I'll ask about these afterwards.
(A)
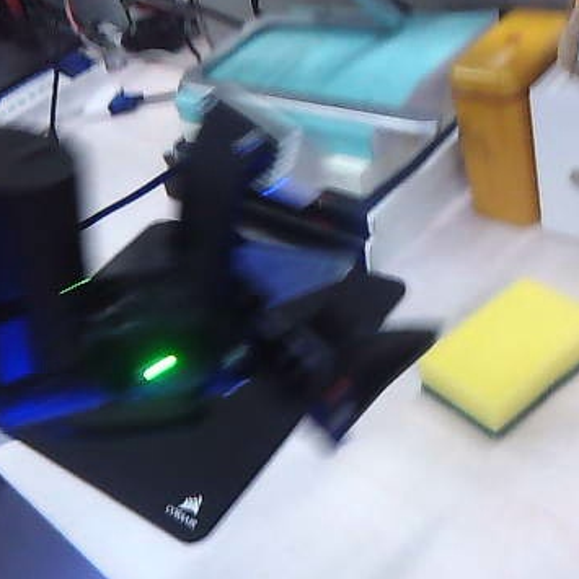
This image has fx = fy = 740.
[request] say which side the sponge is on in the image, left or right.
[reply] Right
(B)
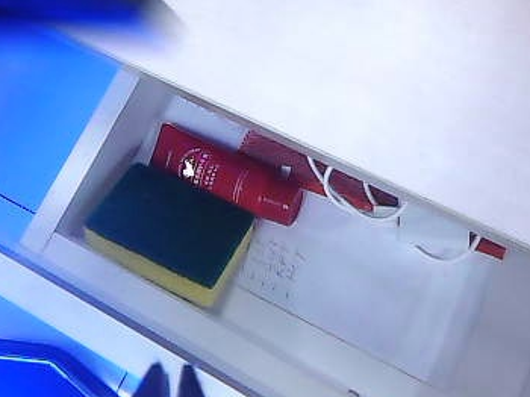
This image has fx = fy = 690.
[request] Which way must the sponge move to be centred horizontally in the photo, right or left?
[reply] Right
